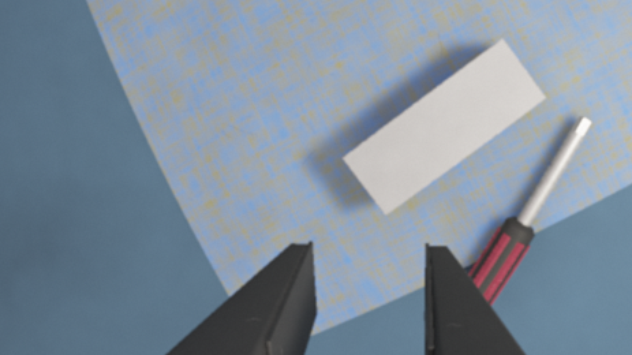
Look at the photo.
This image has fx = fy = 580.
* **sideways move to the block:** 24 millimetres to the right
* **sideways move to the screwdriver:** 70 millimetres to the right
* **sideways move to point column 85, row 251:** 235 millimetres to the left
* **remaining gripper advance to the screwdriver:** 202 millimetres
